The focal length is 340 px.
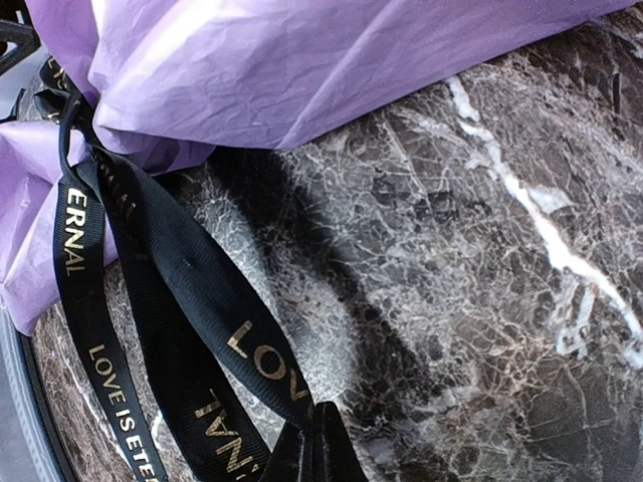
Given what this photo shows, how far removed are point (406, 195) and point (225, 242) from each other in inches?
2.93

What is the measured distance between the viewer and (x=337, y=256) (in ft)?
0.38

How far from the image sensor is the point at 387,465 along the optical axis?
3.79 inches

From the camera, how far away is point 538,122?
0.294ft

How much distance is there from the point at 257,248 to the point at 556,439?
0.408 feet

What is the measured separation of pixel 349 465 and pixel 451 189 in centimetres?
8.3

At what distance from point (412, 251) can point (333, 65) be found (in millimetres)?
60

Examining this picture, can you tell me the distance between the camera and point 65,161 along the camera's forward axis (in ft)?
0.34

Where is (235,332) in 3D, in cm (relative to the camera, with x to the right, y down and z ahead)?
(-1.9, 2.2, 8.1)

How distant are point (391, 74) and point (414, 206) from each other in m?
0.04

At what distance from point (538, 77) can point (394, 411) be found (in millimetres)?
121

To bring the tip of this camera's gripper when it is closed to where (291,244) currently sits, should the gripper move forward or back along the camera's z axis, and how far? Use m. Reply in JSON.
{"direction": "forward", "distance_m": 0.031}

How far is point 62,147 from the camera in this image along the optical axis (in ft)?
0.34

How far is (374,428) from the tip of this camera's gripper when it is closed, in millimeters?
23

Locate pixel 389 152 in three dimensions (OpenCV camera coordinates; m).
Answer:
(0.026, -0.030, 0.112)

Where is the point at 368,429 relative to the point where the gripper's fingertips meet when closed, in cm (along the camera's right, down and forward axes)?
(1.8, 1.0, 0.8)

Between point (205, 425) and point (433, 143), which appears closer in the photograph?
point (205, 425)

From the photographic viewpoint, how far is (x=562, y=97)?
0.09 meters

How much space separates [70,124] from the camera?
102mm

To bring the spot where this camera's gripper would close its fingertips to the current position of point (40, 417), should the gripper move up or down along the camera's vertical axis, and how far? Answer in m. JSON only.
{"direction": "down", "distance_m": 0.113}

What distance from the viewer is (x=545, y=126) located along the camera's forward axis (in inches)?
3.48

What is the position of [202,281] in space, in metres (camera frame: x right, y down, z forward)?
(-0.028, 0.010, 0.085)

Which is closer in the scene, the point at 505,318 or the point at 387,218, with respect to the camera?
the point at 505,318

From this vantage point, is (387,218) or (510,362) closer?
(510,362)

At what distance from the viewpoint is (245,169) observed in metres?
0.14
